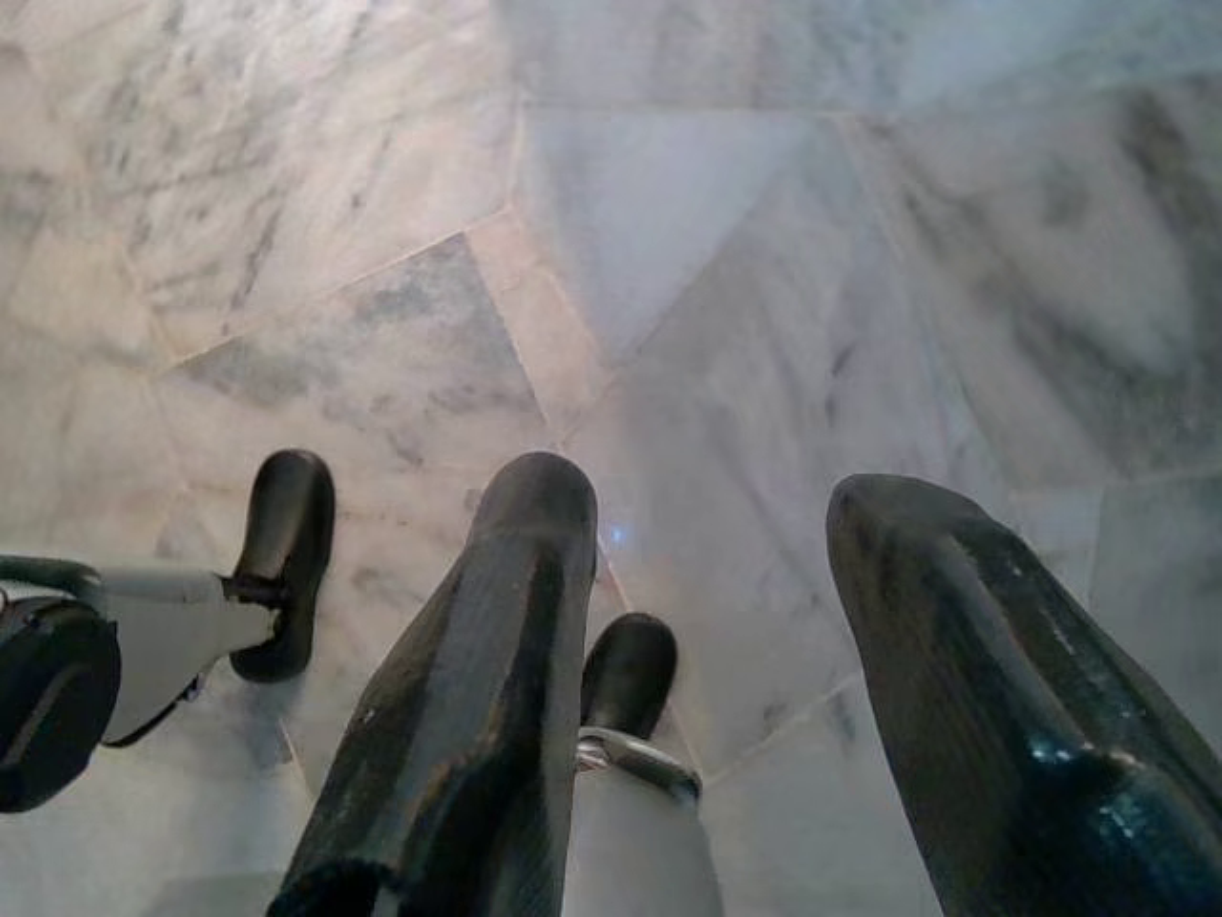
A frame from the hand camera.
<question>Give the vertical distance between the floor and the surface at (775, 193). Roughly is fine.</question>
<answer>~0 centimeters.</answer>
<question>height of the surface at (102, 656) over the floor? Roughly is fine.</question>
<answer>~31 centimeters.</answer>
